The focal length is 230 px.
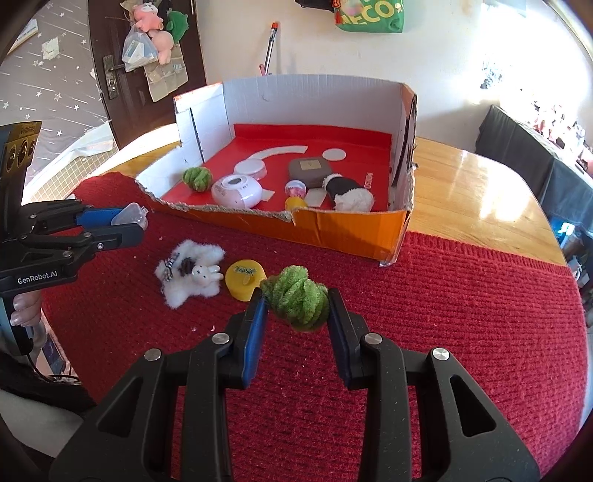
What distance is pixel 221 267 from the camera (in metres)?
0.170

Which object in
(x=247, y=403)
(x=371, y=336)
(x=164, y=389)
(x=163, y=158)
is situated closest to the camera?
(x=164, y=389)

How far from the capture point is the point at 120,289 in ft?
0.521

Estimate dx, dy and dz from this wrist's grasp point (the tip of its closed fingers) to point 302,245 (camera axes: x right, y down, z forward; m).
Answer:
(0.004, -0.031, 0.053)

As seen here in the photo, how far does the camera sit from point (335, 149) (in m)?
0.290

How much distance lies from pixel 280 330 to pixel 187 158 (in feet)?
0.825

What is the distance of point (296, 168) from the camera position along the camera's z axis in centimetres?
23.5

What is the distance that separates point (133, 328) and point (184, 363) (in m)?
0.111

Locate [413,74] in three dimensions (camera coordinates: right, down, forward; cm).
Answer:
(56.7, -79.0, 78.2)

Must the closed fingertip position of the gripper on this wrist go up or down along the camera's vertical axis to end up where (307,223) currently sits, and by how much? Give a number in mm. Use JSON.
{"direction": "up", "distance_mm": 46}

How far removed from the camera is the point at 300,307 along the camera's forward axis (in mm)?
101

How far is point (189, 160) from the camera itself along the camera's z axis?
0.902 ft

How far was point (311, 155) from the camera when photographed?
0.932 ft

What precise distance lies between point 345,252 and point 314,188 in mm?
86

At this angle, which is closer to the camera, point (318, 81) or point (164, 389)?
point (164, 389)

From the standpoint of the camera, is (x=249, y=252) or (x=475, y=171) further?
(x=475, y=171)

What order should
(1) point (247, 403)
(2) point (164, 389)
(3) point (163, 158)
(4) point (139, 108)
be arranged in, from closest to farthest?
(2) point (164, 389)
(1) point (247, 403)
(3) point (163, 158)
(4) point (139, 108)

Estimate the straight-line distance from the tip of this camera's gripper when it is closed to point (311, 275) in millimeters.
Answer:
36

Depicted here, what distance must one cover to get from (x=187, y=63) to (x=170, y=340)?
5.021 feet

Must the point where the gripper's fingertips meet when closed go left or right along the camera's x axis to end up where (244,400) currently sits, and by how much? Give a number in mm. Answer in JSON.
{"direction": "left", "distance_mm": 30}

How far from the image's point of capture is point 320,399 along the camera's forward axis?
10.3 cm

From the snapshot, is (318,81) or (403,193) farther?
(318,81)

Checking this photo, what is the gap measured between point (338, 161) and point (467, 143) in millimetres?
1155

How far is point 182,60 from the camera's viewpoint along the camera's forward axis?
92.5 centimetres

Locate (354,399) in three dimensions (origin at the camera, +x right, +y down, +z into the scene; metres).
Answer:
(0.033, 0.090, 0.101)

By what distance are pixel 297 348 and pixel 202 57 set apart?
1.658m

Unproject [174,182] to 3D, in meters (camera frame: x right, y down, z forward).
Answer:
(-0.154, -0.070, 0.258)
